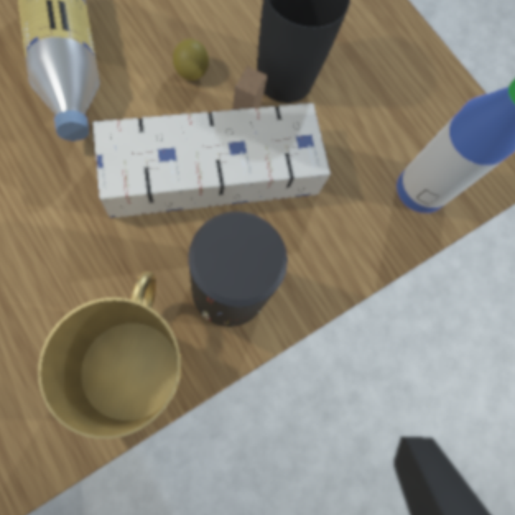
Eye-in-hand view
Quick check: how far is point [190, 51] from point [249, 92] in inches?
3.3 inches.
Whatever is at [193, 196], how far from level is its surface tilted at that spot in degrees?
89 degrees.
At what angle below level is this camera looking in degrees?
70 degrees.
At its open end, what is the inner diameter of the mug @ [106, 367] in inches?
3.8 inches.
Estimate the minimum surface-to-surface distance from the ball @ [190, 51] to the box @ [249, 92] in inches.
1.8 inches.
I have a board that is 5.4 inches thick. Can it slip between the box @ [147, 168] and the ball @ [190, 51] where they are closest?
No.
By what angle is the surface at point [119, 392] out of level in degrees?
0 degrees.
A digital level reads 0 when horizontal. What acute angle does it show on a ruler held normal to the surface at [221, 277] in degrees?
90 degrees.
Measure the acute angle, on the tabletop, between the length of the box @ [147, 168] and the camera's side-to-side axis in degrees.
10 degrees.
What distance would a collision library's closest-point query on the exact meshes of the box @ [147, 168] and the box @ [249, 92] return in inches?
0.3 inches.
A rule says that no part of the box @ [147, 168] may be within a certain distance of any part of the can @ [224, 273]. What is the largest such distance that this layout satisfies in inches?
2.1 inches.
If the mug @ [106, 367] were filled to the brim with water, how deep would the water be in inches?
3.4 inches.
